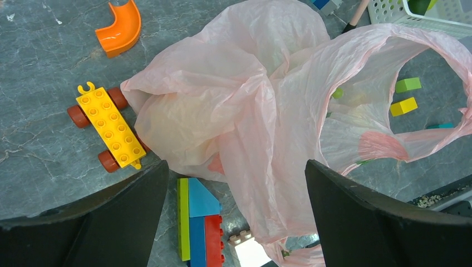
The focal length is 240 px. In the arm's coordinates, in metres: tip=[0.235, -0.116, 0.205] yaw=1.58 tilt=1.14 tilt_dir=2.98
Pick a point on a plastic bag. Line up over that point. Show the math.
Plastic bag: at (228, 94)
Where the gripper would land: (192, 177)
Offset right in the picture ≈ 0.013 m
Offset up in the picture ≈ 0.071 m
Picture right, in the arm's axes = (cos(yaw), sin(yaw)) = (cos(1.58), sin(1.58)) = (-0.009, 1.000)
Picture up, in the arm's axes = (-sin(yaw), cos(yaw)) = (-1.000, -0.009)
Move = offset right · picture right + offset up · picture up = 0.013 · (-0.009, 1.000) + 0.071 · (-1.000, -0.009) = (-0.071, 0.012) m
Goal = tip + move = (0.235, -0.116) + (-0.071, 0.012) = (0.164, -0.104) m
Distance to move = √((-0.071)² + 0.012²) = 0.072 m
Already lined up (within 0.02 m)? 0.072 ≥ 0.02, so no
